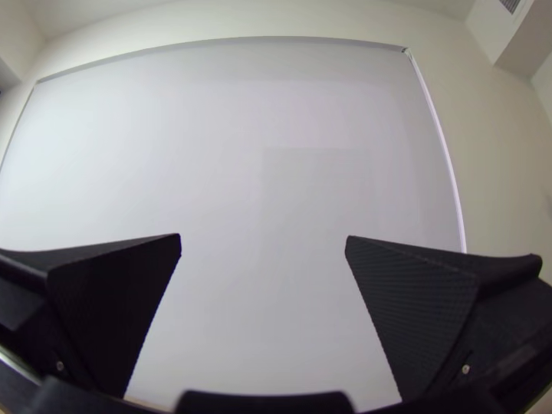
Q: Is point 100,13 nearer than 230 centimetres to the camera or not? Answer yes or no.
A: Yes
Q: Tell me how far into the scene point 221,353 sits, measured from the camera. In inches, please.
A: 22.5
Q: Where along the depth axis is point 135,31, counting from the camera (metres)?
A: 0.903
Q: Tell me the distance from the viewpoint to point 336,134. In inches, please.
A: 29.1
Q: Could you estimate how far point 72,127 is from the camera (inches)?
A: 30.3
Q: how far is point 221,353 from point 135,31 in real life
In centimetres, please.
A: 133.4
